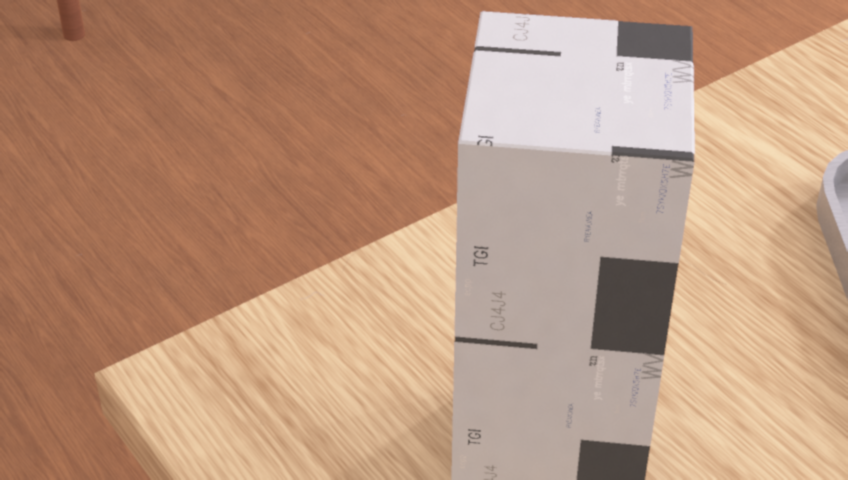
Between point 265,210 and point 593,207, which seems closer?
point 593,207

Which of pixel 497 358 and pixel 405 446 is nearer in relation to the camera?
pixel 497 358

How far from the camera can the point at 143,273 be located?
1637mm

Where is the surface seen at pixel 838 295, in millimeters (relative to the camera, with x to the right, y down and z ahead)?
(186, 25, 677)

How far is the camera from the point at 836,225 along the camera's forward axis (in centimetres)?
68.7

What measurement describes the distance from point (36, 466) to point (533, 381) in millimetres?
1015

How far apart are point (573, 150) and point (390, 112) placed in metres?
1.404

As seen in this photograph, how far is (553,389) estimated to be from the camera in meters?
0.525

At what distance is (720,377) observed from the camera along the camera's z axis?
0.640 m

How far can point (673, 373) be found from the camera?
0.642 m

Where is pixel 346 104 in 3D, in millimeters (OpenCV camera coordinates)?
(-96, -167, 1862)

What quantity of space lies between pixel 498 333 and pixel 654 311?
0.053 m

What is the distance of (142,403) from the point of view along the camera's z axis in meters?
0.629

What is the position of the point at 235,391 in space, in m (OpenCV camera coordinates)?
(-0.079, 0.064, 0.634)

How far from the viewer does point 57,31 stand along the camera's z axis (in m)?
1.978

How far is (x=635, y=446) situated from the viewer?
1.770 ft

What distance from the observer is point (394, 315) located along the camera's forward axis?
668 mm

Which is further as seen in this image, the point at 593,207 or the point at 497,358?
the point at 497,358

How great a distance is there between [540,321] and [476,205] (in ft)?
0.176

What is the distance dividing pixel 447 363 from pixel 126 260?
1.061 m

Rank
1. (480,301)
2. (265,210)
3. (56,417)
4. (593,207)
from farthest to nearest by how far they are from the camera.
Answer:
(265,210) > (56,417) > (480,301) > (593,207)

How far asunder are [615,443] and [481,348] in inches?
2.56

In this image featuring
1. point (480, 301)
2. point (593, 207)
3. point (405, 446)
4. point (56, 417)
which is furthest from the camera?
point (56, 417)
